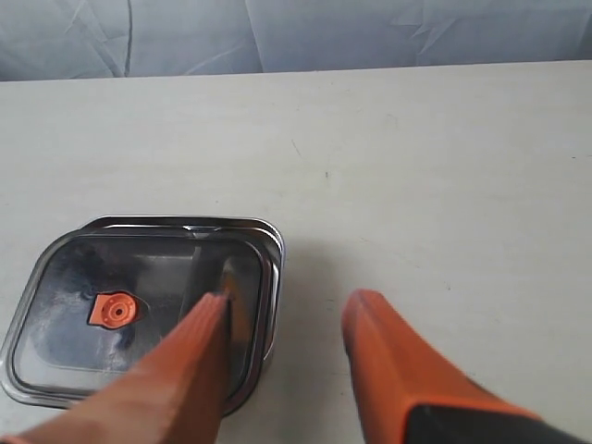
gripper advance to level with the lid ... 263 mm
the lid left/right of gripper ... left
